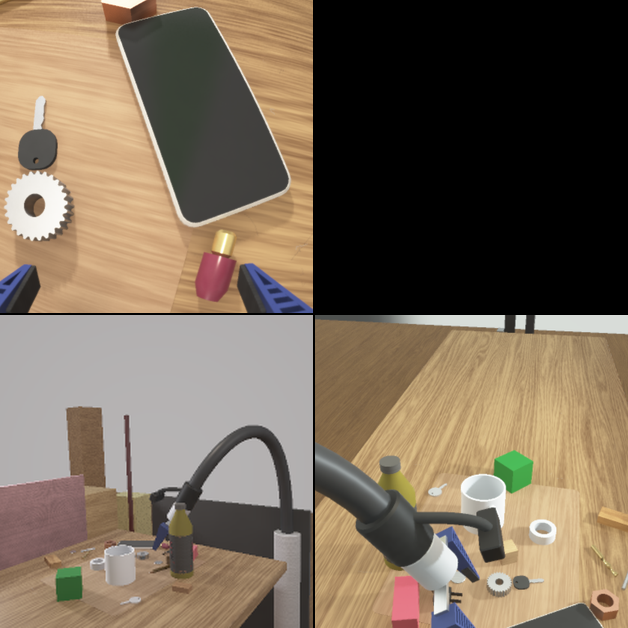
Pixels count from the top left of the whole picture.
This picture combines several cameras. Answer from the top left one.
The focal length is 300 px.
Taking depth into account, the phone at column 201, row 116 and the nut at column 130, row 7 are 9.1 cm apart.
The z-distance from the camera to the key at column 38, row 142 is 18.0 cm.
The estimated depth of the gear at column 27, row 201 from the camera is 16.2 cm.
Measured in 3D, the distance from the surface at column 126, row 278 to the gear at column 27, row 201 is 7.1 cm.
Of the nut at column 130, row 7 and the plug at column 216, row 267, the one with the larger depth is the nut.
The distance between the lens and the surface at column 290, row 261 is 15.9 cm.
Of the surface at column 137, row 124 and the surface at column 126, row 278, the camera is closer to the surface at column 126, row 278.
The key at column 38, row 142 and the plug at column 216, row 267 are 12.7 cm apart.
